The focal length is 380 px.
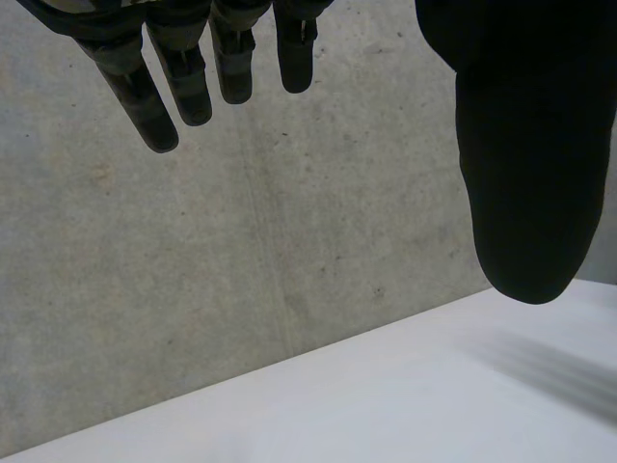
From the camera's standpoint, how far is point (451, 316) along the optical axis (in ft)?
2.527

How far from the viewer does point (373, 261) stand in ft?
2.607

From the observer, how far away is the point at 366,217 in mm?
784

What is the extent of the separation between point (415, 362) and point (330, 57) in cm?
58.5

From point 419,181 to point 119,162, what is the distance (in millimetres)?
590

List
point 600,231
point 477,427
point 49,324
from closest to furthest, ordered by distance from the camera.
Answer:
point 477,427
point 49,324
point 600,231

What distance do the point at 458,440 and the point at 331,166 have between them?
0.509 metres

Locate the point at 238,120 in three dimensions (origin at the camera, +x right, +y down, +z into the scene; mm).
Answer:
(-129, -209, 689)

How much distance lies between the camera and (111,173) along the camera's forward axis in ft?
2.047

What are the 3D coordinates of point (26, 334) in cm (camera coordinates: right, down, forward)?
(-44.9, 15.8, 59.6)

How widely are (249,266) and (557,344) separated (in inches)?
20.61

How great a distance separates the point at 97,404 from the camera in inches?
24.98

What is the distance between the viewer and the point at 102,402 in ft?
2.088

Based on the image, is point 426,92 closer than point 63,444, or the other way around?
point 63,444

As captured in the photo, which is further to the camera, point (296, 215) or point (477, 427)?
point (296, 215)

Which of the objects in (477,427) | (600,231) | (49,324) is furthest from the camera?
(600,231)

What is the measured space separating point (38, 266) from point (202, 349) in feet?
0.984

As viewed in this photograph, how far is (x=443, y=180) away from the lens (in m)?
0.843

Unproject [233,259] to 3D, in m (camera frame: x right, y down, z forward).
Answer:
(-0.139, 0.047, 0.698)

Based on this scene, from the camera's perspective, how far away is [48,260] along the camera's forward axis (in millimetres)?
600

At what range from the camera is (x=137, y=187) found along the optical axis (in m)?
0.638

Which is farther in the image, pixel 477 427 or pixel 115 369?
pixel 115 369

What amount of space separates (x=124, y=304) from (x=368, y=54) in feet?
2.176
